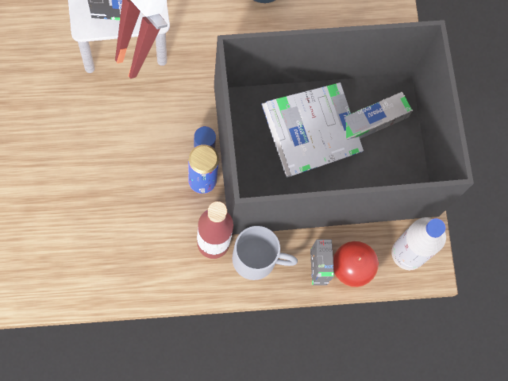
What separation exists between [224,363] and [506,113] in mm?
1091

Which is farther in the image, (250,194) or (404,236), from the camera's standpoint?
(250,194)

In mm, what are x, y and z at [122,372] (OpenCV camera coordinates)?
(-343, 475, 2398)

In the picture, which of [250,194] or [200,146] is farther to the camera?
[250,194]

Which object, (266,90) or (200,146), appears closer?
(200,146)

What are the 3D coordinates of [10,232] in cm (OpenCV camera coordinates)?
(-44.3, 7.7, 167.6)

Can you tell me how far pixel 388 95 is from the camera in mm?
1801

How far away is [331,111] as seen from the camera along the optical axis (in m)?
1.719

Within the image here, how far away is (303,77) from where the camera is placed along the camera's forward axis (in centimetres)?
177.3

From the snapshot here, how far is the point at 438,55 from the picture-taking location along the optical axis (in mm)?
1636

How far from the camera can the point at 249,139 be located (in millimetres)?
1755

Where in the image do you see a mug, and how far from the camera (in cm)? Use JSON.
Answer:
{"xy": [258, 253], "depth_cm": 169.3}

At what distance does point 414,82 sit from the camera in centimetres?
180.0

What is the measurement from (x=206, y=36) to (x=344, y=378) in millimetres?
1067

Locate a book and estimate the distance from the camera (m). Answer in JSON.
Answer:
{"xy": [310, 128], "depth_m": 1.674}

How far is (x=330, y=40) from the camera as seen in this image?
1.625 meters

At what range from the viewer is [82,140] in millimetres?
1735

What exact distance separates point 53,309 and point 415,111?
78.1cm

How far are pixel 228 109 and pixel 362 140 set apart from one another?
345 mm
